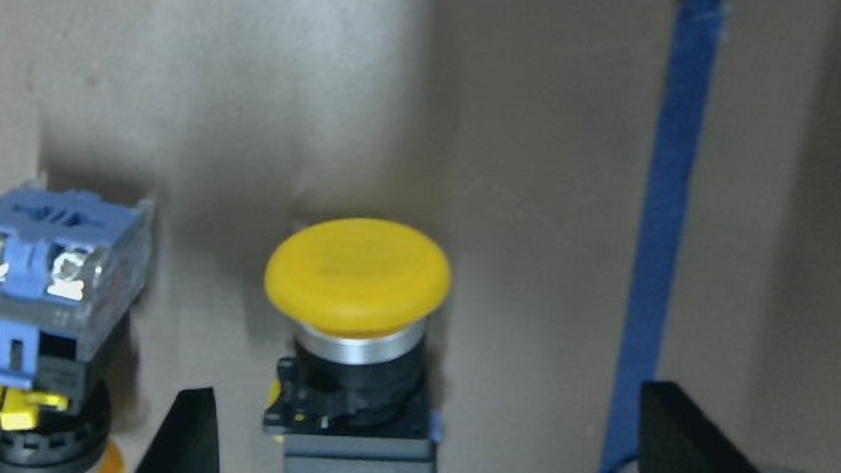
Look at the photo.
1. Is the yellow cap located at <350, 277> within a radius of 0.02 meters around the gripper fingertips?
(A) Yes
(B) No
B
